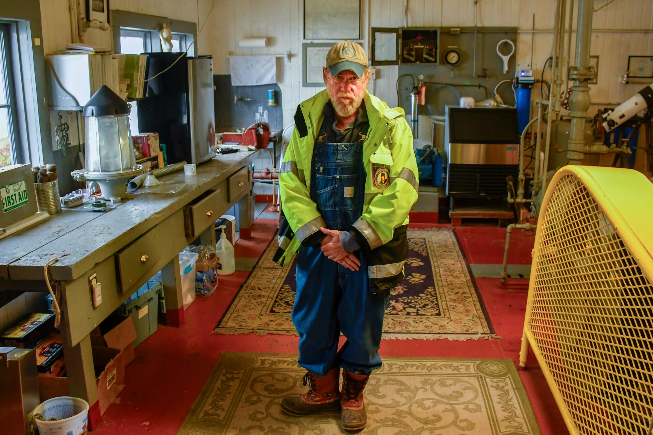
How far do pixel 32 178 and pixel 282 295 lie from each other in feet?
6.05

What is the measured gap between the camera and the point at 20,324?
116 inches

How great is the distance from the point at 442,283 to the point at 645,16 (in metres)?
3.84

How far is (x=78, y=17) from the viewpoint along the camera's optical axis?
11.7 feet

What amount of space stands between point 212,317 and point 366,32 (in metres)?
3.79

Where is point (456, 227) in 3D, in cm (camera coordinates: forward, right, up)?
(575, 127, -10)

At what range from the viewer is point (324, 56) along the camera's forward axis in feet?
20.7

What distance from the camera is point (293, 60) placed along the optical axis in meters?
6.38

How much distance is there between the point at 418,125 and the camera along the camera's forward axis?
6430mm

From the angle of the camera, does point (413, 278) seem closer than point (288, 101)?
Yes

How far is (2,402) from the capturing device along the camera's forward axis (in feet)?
7.38

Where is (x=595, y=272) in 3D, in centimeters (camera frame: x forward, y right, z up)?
(215, 98, -20)

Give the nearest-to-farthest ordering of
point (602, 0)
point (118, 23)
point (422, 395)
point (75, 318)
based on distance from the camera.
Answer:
point (75, 318) < point (422, 395) < point (118, 23) < point (602, 0)

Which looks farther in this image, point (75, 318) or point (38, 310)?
point (38, 310)

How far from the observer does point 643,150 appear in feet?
19.9

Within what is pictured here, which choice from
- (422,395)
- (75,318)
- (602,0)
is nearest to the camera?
(75,318)

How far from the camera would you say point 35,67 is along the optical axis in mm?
3182

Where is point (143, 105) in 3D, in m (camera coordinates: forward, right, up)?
(4.37, -1.36, 0.83)

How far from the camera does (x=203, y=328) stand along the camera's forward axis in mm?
3617

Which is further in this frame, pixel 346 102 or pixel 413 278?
pixel 413 278

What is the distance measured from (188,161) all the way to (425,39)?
3132mm

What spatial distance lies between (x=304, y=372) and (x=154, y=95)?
94.4 inches

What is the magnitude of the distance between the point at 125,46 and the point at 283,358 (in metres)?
2.89
